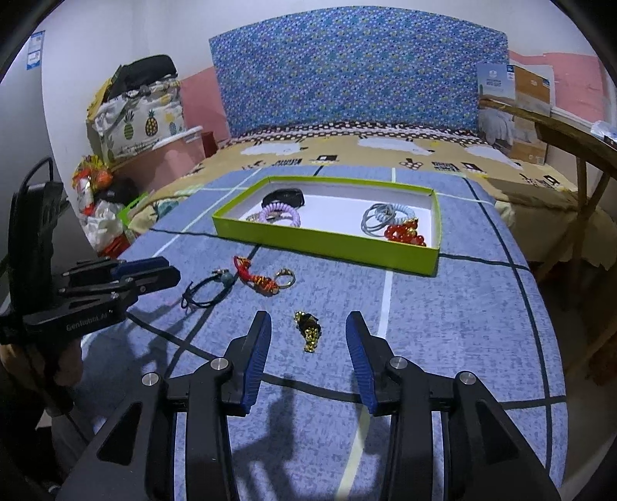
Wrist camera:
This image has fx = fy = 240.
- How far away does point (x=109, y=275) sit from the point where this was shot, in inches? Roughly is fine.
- Looks like 6 in.
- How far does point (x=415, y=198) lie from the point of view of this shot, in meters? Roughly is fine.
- 0.31 m.
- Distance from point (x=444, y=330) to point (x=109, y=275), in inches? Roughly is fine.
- 12 in
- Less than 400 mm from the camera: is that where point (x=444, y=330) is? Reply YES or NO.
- YES
